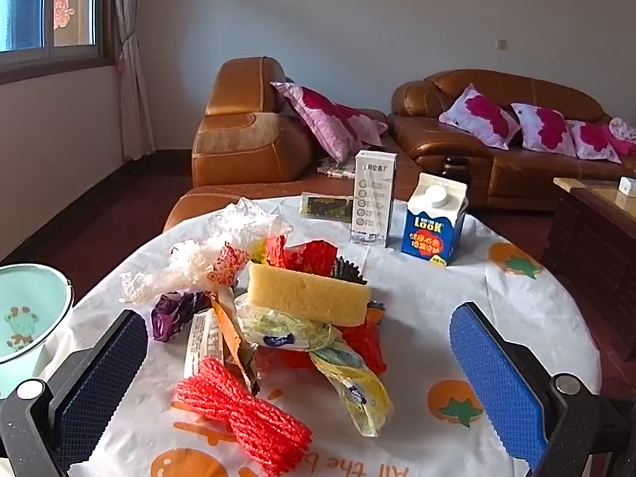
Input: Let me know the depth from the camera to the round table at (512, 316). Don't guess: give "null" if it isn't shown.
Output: about 36.2 cm
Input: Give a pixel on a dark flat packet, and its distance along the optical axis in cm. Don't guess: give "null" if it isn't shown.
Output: (327, 207), 60.9 cm
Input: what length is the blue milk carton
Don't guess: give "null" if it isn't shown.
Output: about 11.6 cm
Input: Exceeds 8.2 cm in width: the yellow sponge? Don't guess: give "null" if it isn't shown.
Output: no
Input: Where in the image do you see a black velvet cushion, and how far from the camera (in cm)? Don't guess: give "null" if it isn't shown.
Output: null
